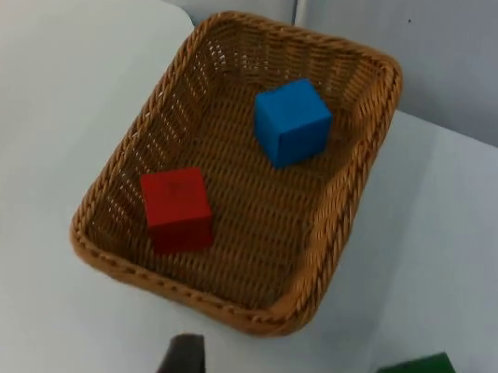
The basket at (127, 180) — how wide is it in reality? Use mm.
around 197mm
